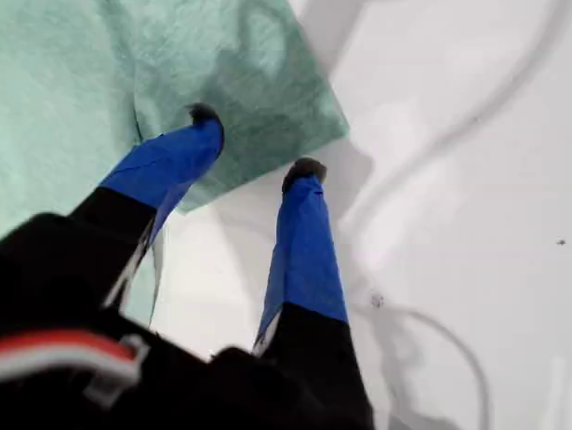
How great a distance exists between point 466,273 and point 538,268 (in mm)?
22

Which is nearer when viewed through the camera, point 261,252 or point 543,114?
point 543,114

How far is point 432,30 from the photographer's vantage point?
136 mm

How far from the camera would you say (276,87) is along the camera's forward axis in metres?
0.17

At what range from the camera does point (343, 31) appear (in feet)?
0.48

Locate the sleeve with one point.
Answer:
(271,94)

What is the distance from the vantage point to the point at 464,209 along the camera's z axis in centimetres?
15.2

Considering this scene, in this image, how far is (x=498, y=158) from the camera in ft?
0.47

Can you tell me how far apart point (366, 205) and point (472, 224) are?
36 millimetres

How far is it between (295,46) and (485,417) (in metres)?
0.16

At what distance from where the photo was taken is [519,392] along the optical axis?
0.563 feet

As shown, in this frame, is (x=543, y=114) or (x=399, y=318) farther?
(x=399, y=318)

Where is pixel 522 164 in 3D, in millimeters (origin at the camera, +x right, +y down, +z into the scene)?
(72, -15, 140)

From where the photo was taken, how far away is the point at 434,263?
16.5cm

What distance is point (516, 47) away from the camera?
129 millimetres

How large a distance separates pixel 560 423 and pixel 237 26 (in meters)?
0.19

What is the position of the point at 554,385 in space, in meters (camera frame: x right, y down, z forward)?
(0.096, 0.061, 0.165)
